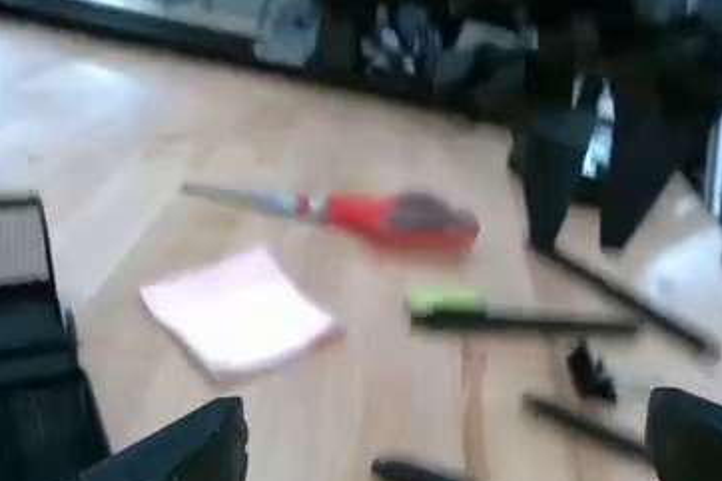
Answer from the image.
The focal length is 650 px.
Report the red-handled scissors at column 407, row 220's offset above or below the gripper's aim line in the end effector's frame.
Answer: Down 40 millimetres.
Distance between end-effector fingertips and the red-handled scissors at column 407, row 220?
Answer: 322 millimetres.
